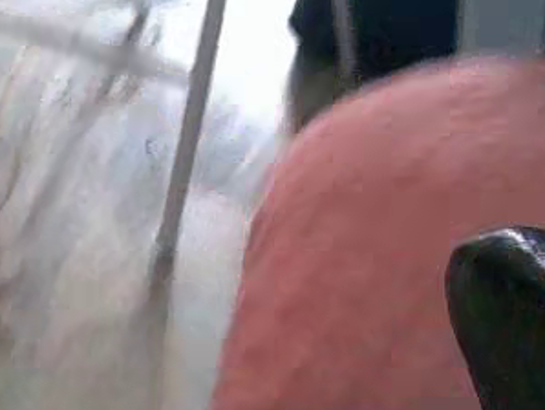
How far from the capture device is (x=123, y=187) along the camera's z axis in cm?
91.1

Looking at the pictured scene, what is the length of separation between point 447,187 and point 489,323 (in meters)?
0.214

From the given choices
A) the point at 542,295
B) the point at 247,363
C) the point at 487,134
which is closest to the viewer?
the point at 542,295

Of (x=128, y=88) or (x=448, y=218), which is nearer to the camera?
(x=448, y=218)

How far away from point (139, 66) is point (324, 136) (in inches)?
20.66

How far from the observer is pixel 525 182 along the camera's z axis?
303 millimetres

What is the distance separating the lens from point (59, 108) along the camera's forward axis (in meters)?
1.043

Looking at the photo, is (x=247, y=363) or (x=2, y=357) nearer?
(x=247, y=363)

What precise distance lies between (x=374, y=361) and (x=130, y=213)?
0.656m

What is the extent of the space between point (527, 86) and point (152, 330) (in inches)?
19.68

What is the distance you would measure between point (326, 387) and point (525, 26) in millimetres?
288

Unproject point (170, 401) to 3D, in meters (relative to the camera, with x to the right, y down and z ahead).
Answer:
(-0.095, 0.186, 0.692)

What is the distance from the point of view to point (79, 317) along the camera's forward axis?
30.53 inches

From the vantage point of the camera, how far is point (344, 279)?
0.921ft

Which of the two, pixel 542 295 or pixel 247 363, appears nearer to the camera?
pixel 542 295

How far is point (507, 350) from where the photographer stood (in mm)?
91

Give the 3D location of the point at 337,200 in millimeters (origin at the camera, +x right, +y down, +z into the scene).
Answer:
(26, -1, 311)

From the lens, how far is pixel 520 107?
34.2 centimetres

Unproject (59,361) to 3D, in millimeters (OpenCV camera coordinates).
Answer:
(-216, 160, 735)

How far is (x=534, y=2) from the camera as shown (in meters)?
0.449

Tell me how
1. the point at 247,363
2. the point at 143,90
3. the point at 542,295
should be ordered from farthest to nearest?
1. the point at 143,90
2. the point at 247,363
3. the point at 542,295

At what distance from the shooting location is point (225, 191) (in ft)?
2.936

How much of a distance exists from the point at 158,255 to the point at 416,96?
514 millimetres
